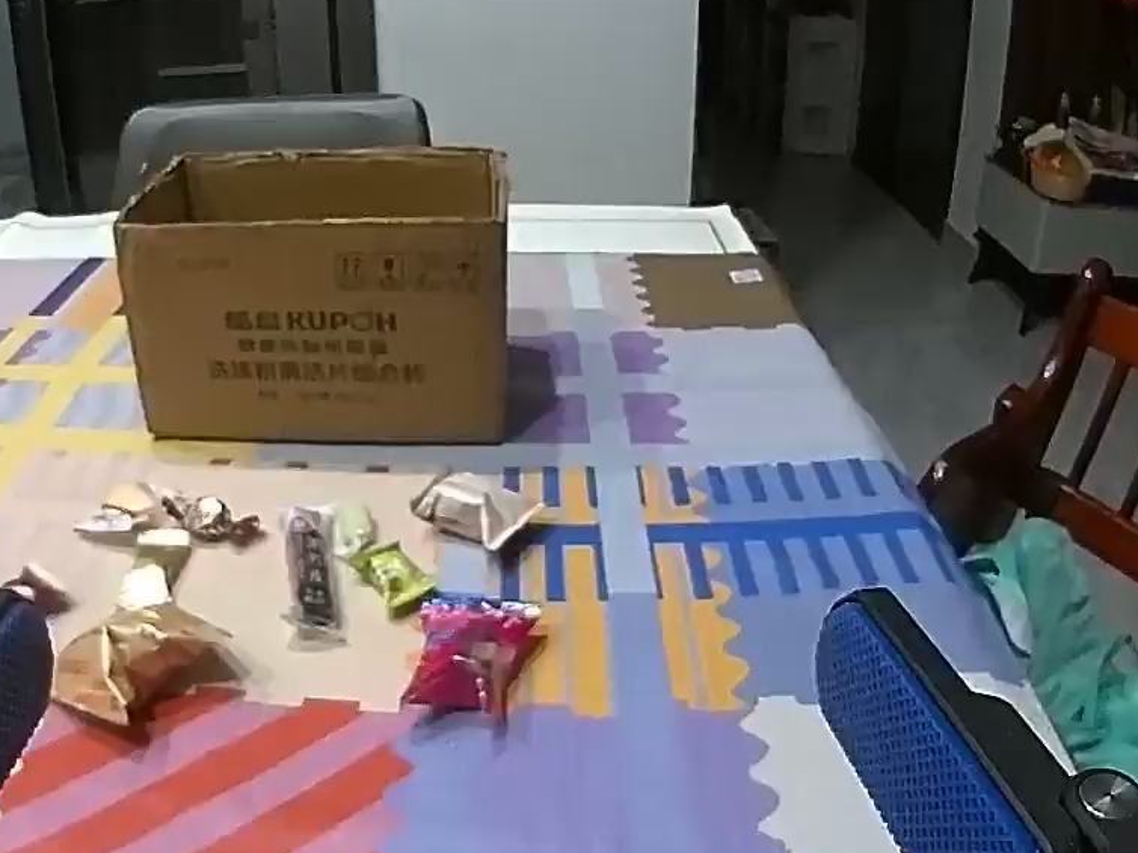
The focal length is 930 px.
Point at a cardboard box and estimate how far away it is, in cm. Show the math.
Location: (325, 295)
Edge pixels: (124, 296), (504, 296)
Span in pixels = 504 - 124 = 380 px
True span ≈ 22.8 cm
Depth = focal length × true span / span in pixels = 930 × 22.8 / 380 = 55.8 cm
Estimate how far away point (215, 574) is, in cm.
47.7
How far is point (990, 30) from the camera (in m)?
2.32
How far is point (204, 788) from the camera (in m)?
0.35
